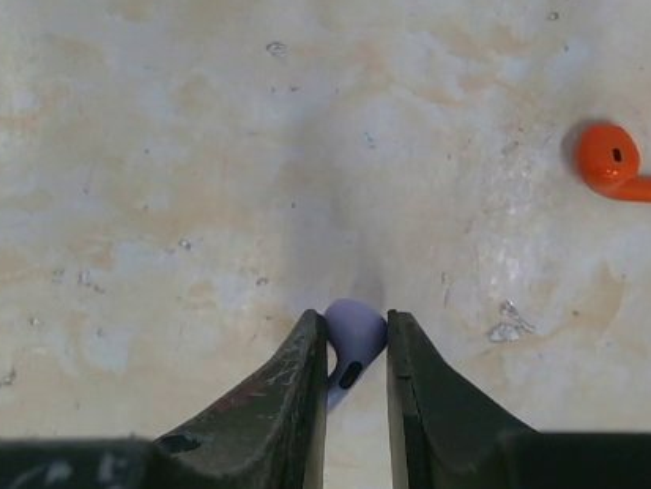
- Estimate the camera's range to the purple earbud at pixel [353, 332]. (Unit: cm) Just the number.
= 13.6
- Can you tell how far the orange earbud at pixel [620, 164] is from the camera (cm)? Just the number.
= 14.3
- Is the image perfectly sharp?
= No, it's slightly soft
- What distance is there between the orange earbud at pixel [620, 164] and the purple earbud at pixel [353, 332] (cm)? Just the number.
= 7.6
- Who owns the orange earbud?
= Can't tell from the photo
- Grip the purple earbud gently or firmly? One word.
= Gently
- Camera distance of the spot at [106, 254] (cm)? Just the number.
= 16.6
